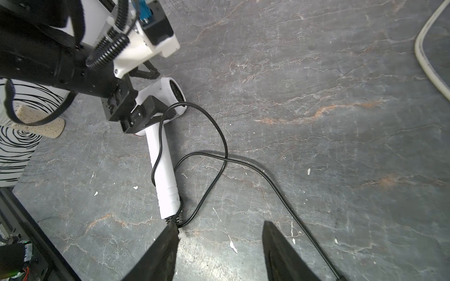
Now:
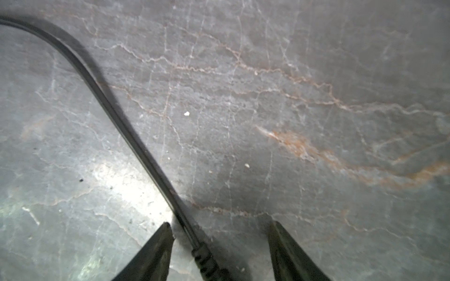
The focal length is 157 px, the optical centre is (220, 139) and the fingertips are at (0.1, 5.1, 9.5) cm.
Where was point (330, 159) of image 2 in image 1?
[281, 120]
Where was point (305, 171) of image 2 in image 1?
[274, 127]
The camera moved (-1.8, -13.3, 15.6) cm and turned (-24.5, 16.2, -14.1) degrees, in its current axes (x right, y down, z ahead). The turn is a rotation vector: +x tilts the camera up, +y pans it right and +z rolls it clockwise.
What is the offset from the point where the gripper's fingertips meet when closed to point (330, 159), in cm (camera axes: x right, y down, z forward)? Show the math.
Same point in image 1: (281, 120)
Lens distortion: small
Corrected for the turn = (281, 120) rotated by (24.5, -16.2, 14.1) degrees = (250, 60)
Disparity in y = 60 - 159 = -99 px
Pixels from centre = 60 - 139 = -79 px
Depth = (focal length × move down - pixels from centre × move ahead) / disparity = (157 × (-13.3) - (-79) × 15.6) / (-99) = (-2088.1 - (-1232.4)) / (-99) = -855.7 / (-99) = 8.6 cm
Right of the camera = (x - centre x) × depth / focal length = (330 - 220) × 8.6 / 157 = 6.0 cm
Down from the camera = (y - centre y) × depth / focal length = (159 - 139) × 8.6 / 157 = 1.1 cm
Offset = (right, down, depth) - fingertips = (6.0, 1.1, 8.6) - (0.1, 5.1, 9.5) = (5.9, -4.0, -0.9) cm
If I closed now, would that point be between the fingertips? no
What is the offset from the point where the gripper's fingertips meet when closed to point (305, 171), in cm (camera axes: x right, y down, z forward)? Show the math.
Same point in image 1: (274, 127)
Lens distortion: small
Corrected for the turn = (274, 127) rotated by (24.5, -16.2, 14.1) degrees = (241, 66)
Disparity in y = 66 - 171 = -105 px
Pixels from centre = 66 - 139 = -73 px
Depth = (focal length × move down - pixels from centre × move ahead) / disparity = (157 × (-13.3) - (-73) × 15.6) / (-105) = (-2088.1 - (-1138.8)) / (-105) = -949.3 / (-105) = 9.0 cm
Right of the camera = (x - centre x) × depth / focal length = (305 - 220) × 9.0 / 157 = 4.9 cm
Down from the camera = (y - centre y) × depth / focal length = (171 - 139) × 9.0 / 157 = 1.8 cm
Offset = (right, down, depth) - fingertips = (4.9, 1.8, 9.0) - (0.1, 5.1, 9.5) = (4.8, -3.3, -0.5) cm
If I closed now, would that point be between the fingertips? no
